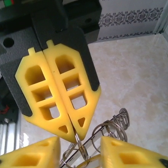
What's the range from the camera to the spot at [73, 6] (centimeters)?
10.9 centimeters
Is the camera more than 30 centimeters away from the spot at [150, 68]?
yep
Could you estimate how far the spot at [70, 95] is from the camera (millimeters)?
90 millimeters
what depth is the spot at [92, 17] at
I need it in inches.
4.7 inches
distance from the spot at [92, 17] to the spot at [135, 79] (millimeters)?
545 millimeters
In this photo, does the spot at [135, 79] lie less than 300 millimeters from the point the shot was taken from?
nope
